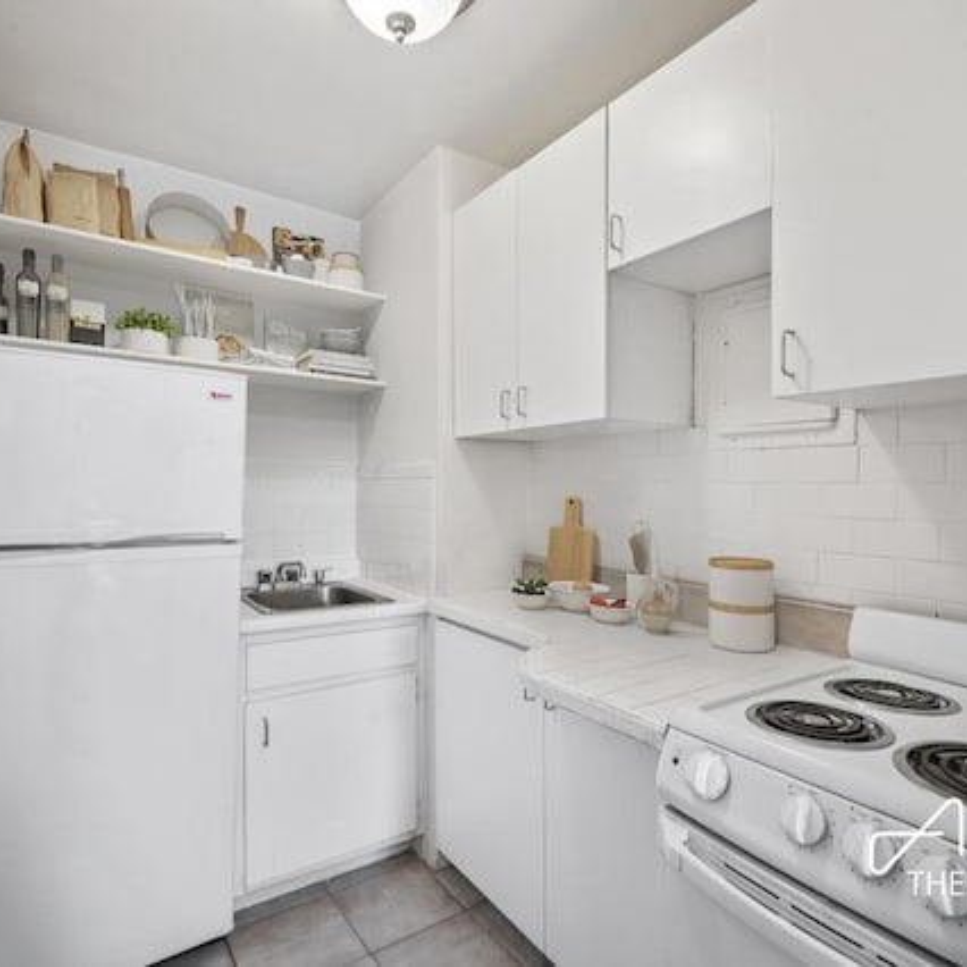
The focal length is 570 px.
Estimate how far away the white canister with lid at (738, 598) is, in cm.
142.7
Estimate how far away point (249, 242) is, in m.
2.354
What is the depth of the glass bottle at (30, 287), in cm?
183.3
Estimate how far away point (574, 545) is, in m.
2.092
